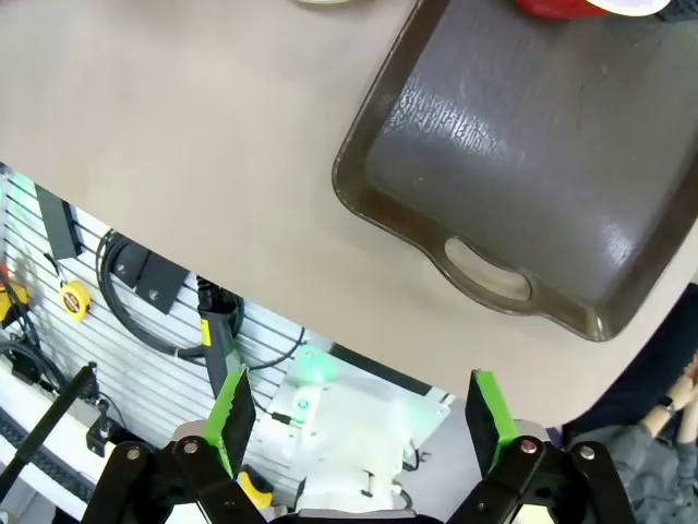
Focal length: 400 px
<question>Guess how far the spot at x=448, y=214 is from the lens. No need to be exact. Spell it out.</question>
<answer>two hundred ninety-five millimetres</answer>
<question>What is the depth value of the spot at x=510, y=73? No need to be exact. Spell it out.</question>
<answer>two hundred forty-five millimetres</answer>
<question>is the spot at x=224, y=223 further away than 130 millimetres from cam
(Y/N)</question>
<answer>Y</answer>
<question>Find the depth of the spot at x=513, y=258. No need to be exact. Spell it out.</question>
<answer>three hundred three millimetres</answer>
<question>How far into the scene is the spot at x=26, y=137, counting from the camera? No need to be exact. Spell it out.</question>
<answer>three hundred two millimetres</answer>
<question>I'd like the distance from the camera to the spot at x=629, y=262. No need to be exact. Spell it out.</question>
<answer>two hundred ninety millimetres</answer>
<question>Looking at this photo, what's the depth of the spot at x=424, y=189? No need to be exact. Spell it out.</question>
<answer>two hundred ninety millimetres</answer>
